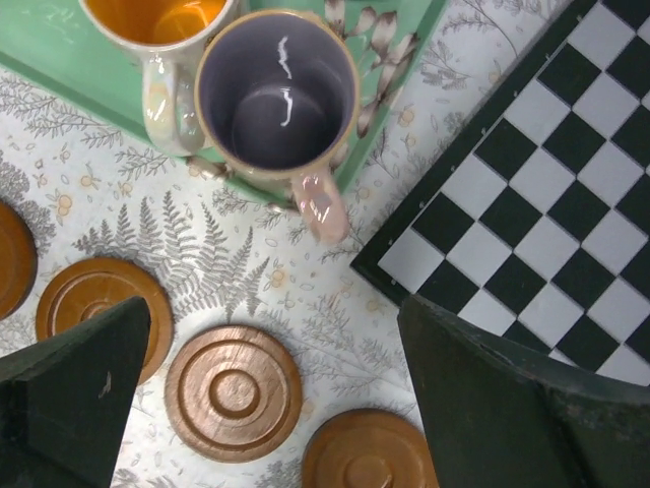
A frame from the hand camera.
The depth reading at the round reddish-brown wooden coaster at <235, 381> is 35 cm.
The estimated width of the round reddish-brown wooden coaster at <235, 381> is 11 cm.
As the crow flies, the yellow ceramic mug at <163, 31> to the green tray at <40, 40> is 10 cm.
